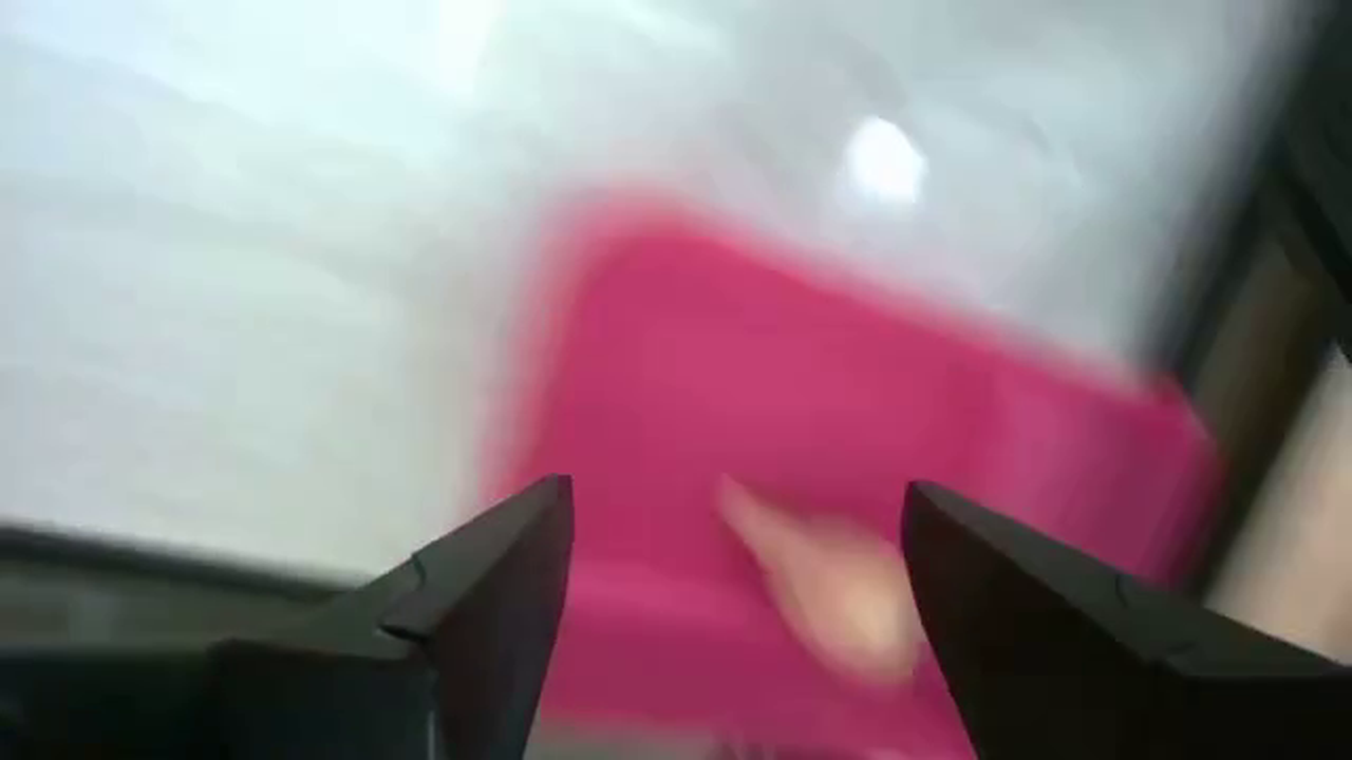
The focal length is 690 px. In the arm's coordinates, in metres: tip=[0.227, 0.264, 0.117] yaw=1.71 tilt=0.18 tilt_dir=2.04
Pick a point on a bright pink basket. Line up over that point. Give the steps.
Bright pink basket: at (848, 486)
Spot straight below the gripper: (654, 337)
Error right in the image ≈ 0.068 m
Error up in the image ≈ -0.055 m
Image right, in the arm's axes = (cos(yaw), sin(yaw)) = (cos(1.71), sin(1.71)) = (-0.139, 0.990)
Image up, in the arm's axes = (-sin(yaw), cos(yaw)) = (-0.990, -0.139)
Move = error right × image right + error up × image up = 0.068 × (-0.139, 0.990) + (-0.055) × (-0.990, -0.139) = (0.045, 0.075) m
New position = tip + move = (0.227, 0.264) + (0.045, 0.075) = (0.272, 0.339) m
Distance to move = √(0.045² + 0.075²) = 0.087 m
Lined up already (within 0.02 m)? 0.087 ≥ 0.02, so no
